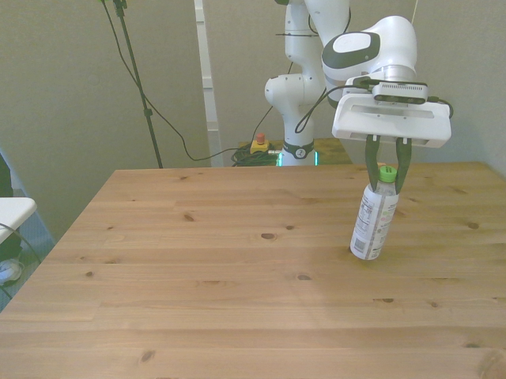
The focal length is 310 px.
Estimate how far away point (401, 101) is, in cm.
53.7
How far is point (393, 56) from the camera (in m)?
0.56
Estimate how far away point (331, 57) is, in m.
0.59
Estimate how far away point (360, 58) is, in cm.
56.9
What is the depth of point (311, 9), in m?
0.71
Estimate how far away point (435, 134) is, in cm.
52.2
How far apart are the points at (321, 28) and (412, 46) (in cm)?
25.0
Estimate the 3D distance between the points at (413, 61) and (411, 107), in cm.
9.1
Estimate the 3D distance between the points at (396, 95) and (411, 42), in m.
0.11
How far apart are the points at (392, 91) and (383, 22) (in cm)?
15.7
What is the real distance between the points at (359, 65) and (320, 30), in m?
0.23
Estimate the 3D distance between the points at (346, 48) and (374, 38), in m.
0.05
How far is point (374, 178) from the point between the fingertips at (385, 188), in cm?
2.6
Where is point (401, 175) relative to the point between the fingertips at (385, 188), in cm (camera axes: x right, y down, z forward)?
2.3, -2.1, -0.8
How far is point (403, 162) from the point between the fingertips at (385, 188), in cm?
5.4
